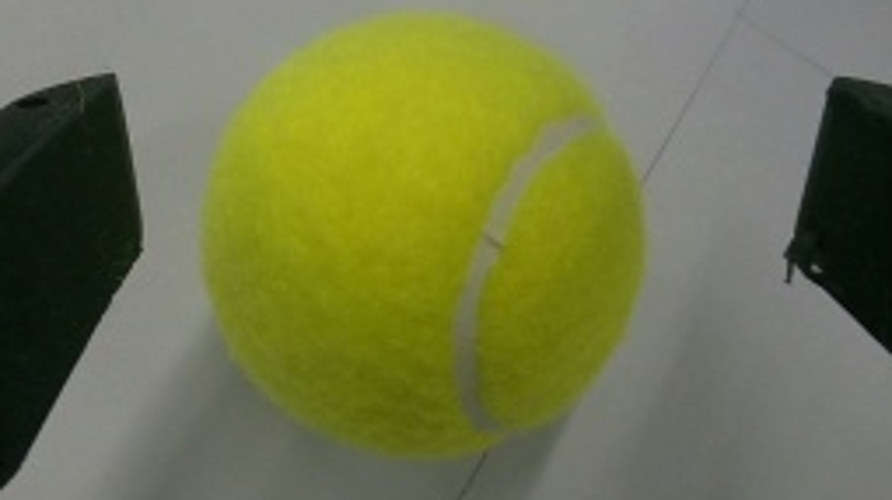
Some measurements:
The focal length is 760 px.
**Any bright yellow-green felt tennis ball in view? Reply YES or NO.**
YES.

